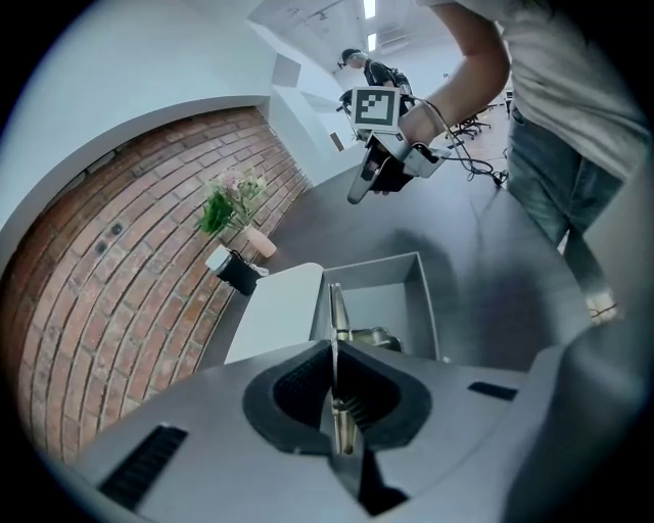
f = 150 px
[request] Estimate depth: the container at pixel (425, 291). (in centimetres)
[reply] 13.2 centimetres
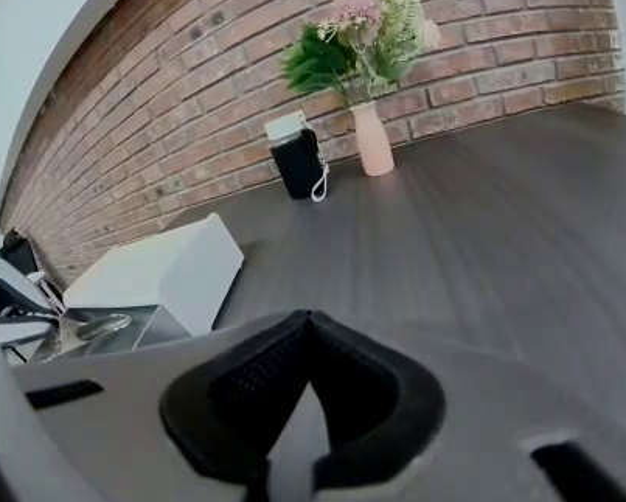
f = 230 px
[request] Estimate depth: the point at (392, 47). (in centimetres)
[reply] 23.2 centimetres
